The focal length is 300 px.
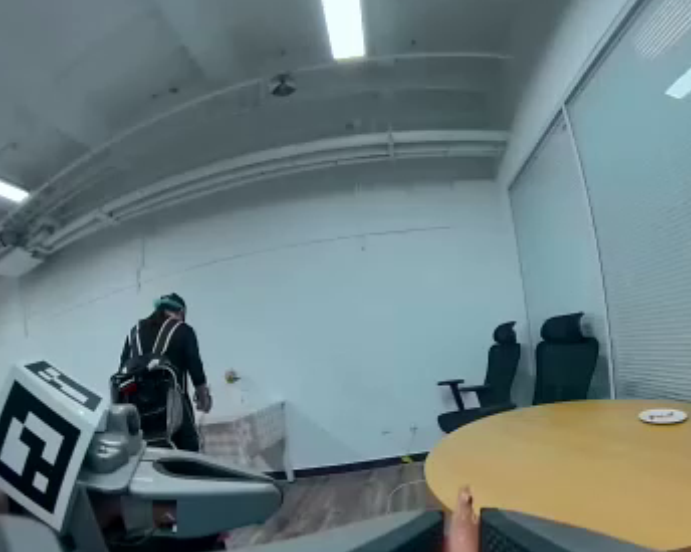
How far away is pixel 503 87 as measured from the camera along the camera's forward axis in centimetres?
226.8

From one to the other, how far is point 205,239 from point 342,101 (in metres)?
1.83

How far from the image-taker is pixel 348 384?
258.8cm

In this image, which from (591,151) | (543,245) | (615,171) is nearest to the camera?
(615,171)

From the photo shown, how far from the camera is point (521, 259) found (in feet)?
7.28

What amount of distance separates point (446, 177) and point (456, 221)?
1.525 feet

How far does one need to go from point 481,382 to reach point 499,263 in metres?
1.08

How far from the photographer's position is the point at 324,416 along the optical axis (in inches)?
101.37

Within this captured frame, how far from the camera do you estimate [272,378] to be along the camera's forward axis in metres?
2.76

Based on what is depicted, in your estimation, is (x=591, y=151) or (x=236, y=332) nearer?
(x=591, y=151)

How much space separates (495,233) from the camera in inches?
100.91

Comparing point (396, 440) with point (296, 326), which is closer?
point (396, 440)

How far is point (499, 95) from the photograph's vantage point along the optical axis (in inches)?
93.25

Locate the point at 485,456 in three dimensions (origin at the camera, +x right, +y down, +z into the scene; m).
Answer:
(0.334, 0.457, 0.620)

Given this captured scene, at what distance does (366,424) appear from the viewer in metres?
2.47

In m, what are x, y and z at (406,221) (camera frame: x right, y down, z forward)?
(0.531, -0.501, 2.798)

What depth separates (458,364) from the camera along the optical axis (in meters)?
2.39

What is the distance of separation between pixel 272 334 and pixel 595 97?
9.424ft

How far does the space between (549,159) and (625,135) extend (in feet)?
2.37

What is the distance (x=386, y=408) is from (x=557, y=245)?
189.3 cm

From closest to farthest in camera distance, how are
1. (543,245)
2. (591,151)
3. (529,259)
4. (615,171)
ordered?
(615,171) → (591,151) → (543,245) → (529,259)

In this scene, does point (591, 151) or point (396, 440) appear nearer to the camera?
point (591, 151)

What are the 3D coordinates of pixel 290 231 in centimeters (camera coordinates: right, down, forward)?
(-51.2, -40.9, 303.5)
